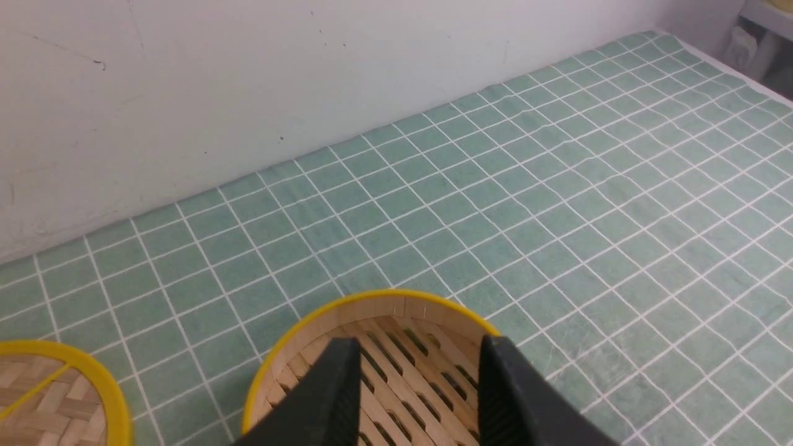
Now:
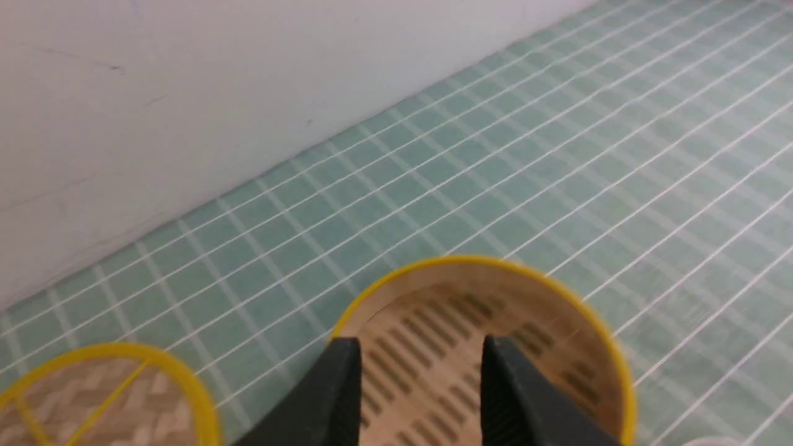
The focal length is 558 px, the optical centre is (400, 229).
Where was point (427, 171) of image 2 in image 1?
[389, 202]
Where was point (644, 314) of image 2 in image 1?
[569, 368]
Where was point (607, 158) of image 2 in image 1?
[558, 211]
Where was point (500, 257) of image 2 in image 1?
[445, 296]
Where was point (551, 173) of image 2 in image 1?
[503, 219]
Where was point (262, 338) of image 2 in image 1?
[194, 353]
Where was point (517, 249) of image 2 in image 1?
[462, 290]
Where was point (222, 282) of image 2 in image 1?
[164, 290]
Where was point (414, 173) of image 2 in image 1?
[376, 202]
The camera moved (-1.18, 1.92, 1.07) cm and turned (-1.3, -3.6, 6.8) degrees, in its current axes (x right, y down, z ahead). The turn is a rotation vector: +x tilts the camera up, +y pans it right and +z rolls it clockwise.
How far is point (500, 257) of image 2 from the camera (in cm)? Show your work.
Match in image 1: (445, 296)
Lens distortion: small
Corrected for the turn = (445, 296) rotated by (1.3, 3.6, -6.8) degrees = (487, 276)
Shift in y = 276 − 257 = 19 px
Pixels from centre = 276 − 229 = 47 px
Depth = (focal length × move down − pixels from centre × move ahead) / shift = (558 × 1.92 − 47 × 1.07) / 19 = (1071.36 − 50.29) / 19 = 1021.07 / 19 = 53.7 cm
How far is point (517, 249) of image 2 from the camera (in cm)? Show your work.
Match in image 1: (462, 290)
Lens distortion: small
Corrected for the turn = (462, 290) rotated by (1.3, 3.6, -6.8) degrees = (504, 268)
Shift in y = 268 − 249 = 19 px
Pixels from centre = 268 − 229 = 39 px
Depth = (focal length × move down − pixels from centre × move ahead) / shift = (558 × 1.92 − 39 × 1.07) / 19 = (1071.36 − 41.73) / 19 = 1029.63 / 19 = 54.2 cm
